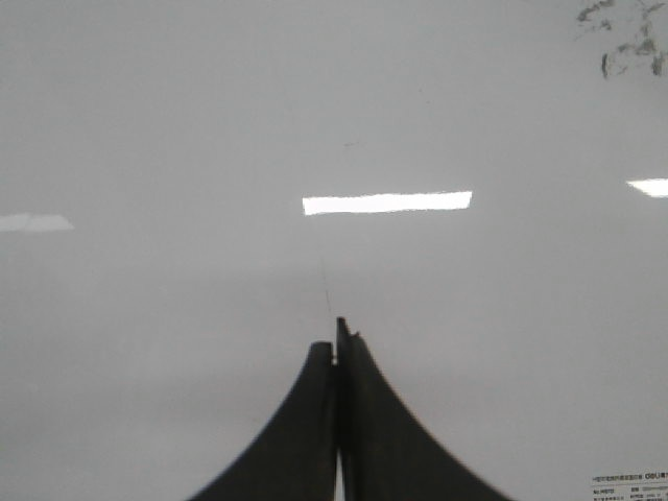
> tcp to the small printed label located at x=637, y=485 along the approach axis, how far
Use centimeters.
12.7
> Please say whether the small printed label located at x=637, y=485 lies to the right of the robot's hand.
Yep.
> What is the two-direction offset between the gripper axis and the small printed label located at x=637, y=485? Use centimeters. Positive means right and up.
(16.9, -16.2)
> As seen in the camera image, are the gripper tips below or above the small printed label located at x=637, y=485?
Above.
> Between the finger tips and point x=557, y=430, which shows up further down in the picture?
Point x=557, y=430.
